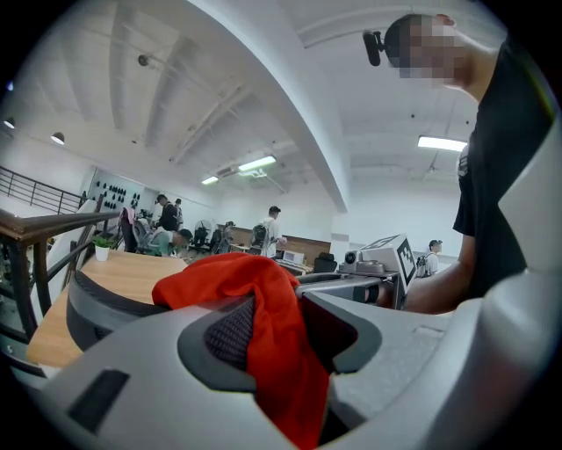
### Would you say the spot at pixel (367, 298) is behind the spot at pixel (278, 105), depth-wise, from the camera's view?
no

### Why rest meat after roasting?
Resting lets the juices settle so the meat stays moist when sliced.

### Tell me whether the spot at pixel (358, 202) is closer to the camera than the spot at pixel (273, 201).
yes

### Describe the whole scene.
A fisheye view shows a large white room with exposed ceiling beams and bright ceiling lights. In front, red cloth sits between the gripper's jaws near a wooden table, and a person in a dark shirt stands on the right. Several other people are in the background, and a dark railing runs along the left.

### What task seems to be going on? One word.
Grasping

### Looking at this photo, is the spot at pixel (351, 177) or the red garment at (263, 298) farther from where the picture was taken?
the spot at pixel (351, 177)

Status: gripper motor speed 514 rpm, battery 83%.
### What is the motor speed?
The motor speed is 514 rpm.

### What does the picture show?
A gripper holds a red cloth above a wooden table in a bright white room, with a person in a dark shirt standing on the right.

